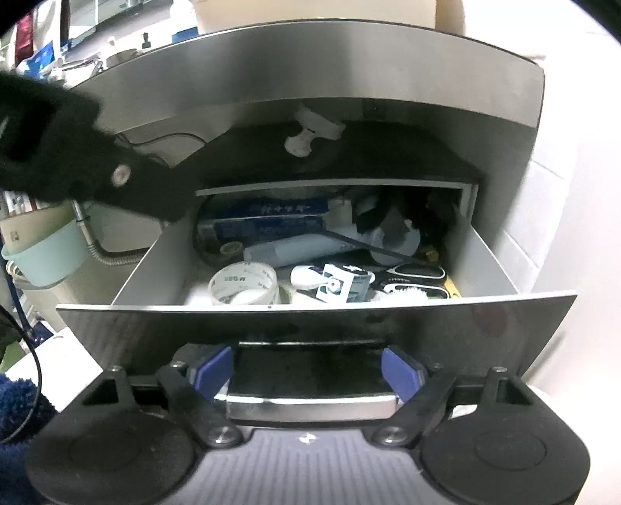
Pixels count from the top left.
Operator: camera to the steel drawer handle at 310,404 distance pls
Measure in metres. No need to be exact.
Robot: Around 0.18 m.
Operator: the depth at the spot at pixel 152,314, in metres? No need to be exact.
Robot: Around 0.18 m.
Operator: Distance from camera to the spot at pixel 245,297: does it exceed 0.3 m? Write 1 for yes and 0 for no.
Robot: 1
